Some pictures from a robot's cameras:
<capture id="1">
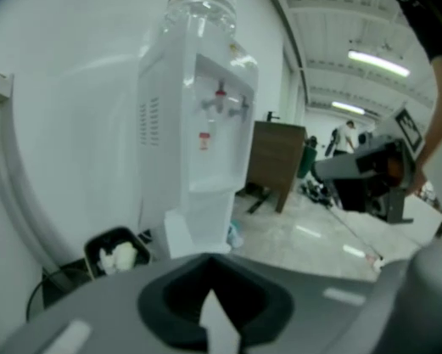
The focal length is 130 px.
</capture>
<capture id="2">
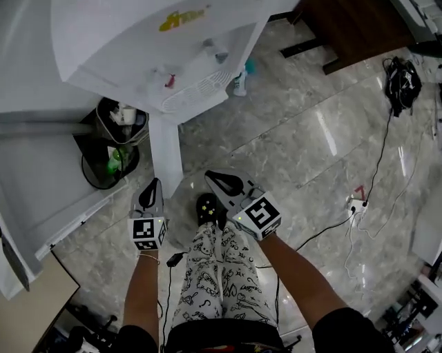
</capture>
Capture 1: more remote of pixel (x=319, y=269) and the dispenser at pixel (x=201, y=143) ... pixel (x=319, y=269)
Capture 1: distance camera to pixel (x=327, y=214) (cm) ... 117
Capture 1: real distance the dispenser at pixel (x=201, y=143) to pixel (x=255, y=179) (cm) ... 95
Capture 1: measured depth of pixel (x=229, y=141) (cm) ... 40
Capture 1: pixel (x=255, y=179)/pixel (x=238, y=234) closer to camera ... pixel (x=238, y=234)
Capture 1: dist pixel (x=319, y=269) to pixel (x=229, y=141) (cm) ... 85
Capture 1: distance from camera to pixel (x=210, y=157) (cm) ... 35
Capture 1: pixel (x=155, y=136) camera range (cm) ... 29
